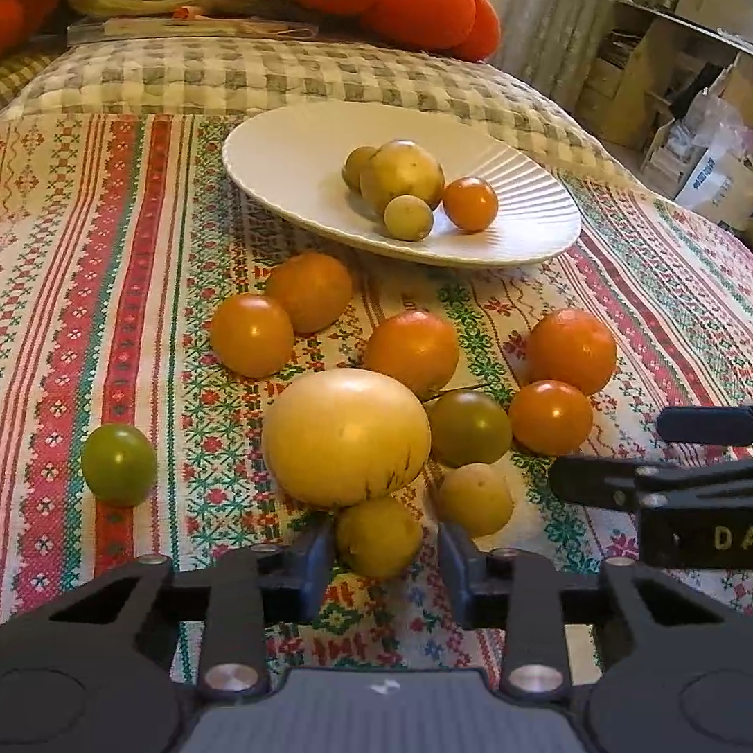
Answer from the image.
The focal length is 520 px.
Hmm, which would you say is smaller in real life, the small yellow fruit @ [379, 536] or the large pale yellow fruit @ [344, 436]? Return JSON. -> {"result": "small yellow fruit"}
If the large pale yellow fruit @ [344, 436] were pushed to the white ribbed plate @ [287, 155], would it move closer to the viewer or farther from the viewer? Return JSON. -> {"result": "farther"}
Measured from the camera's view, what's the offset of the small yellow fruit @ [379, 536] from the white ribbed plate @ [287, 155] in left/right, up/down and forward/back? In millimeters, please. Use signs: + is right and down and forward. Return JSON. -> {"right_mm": 59, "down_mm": 197, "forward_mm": -138}
